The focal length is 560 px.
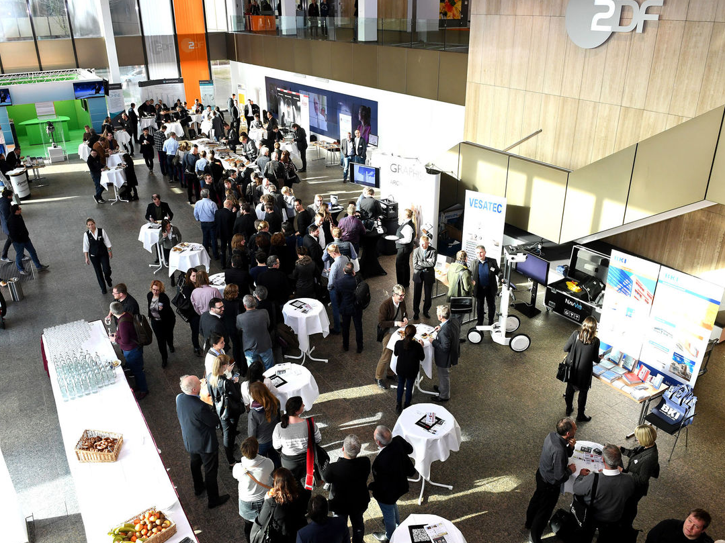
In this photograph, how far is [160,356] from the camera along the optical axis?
8.37 meters

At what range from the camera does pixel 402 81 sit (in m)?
14.5

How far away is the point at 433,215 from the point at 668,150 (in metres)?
4.69

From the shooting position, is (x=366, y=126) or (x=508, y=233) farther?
(x=366, y=126)

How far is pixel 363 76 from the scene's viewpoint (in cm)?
1599

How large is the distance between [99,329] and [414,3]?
54.4 feet

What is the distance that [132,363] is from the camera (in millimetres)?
7106

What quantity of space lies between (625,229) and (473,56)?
5.00 m

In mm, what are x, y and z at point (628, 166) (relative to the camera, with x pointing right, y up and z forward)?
(4032, 1598, 8513)

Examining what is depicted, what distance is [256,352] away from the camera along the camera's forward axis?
6.96 meters

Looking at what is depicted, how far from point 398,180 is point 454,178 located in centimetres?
125

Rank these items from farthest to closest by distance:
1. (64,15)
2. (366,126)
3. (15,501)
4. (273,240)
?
(64,15)
(366,126)
(273,240)
(15,501)

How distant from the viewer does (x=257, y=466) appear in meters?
4.64

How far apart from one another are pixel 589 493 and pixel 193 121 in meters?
19.8

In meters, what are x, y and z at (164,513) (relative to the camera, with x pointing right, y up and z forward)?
(-1.64, -2.00, 4.63)

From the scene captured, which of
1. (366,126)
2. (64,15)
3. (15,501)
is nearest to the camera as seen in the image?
(15,501)

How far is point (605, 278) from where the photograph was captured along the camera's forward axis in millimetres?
8980

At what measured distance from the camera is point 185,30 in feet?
81.3

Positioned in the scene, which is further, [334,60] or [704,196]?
[334,60]

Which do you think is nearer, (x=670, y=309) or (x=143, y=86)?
(x=670, y=309)

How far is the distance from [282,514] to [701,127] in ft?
22.7

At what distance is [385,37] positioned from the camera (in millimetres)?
14840

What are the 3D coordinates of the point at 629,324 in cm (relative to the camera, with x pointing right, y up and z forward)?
(363, -72, 760)
